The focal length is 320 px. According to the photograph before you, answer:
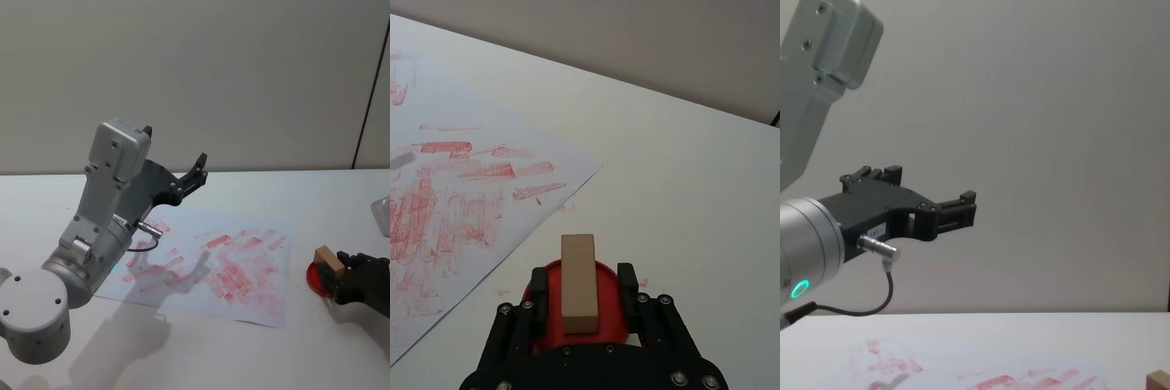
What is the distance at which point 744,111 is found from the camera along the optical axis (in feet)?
1.129

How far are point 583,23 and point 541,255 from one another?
0.857 feet

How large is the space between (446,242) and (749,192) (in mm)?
239

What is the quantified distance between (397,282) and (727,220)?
9.25 inches

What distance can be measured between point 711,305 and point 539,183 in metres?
0.149

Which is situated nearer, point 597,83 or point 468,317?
point 468,317

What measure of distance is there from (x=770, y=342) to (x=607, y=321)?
0.111m

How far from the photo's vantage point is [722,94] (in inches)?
13.41

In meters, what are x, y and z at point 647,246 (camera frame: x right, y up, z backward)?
(0.045, -0.037, -0.228)

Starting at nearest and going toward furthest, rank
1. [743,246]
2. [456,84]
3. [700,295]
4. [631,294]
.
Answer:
[631,294] → [700,295] → [743,246] → [456,84]

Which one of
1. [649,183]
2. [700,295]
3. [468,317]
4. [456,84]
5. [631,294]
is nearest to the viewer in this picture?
[631,294]

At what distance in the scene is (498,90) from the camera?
32.4cm

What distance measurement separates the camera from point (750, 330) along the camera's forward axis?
0.197 metres

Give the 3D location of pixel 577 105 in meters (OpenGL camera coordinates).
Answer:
(-0.008, 0.089, -0.318)

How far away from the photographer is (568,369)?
0.101 meters

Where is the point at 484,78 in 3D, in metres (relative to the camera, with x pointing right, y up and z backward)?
(-0.107, 0.124, -0.335)

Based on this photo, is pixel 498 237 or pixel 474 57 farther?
pixel 474 57

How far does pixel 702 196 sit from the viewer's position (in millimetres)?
259

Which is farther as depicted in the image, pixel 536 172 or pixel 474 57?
pixel 474 57

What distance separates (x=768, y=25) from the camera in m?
0.286

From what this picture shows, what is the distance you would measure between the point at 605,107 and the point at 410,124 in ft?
0.603

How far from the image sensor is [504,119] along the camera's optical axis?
297 millimetres

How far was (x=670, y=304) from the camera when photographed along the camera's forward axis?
14.7cm
